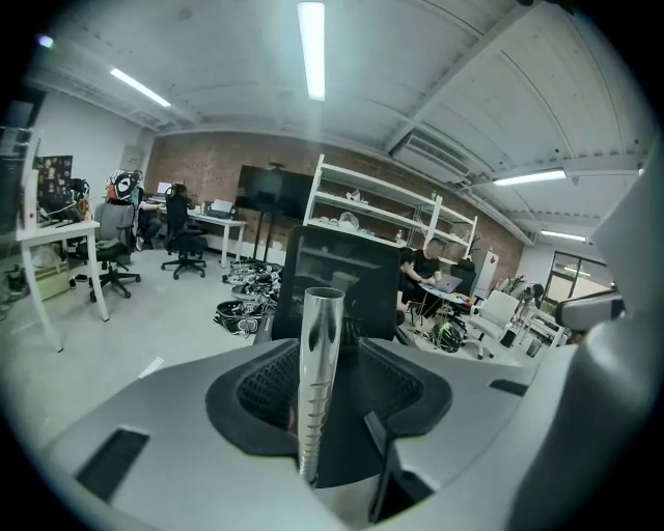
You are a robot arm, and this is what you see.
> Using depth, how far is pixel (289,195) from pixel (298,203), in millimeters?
201 mm
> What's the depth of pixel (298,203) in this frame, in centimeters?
253.7 cm
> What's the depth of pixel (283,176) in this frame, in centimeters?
240.1 cm
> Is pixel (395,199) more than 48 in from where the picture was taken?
yes
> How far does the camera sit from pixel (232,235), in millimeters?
2915 mm
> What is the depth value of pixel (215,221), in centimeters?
220.1 cm
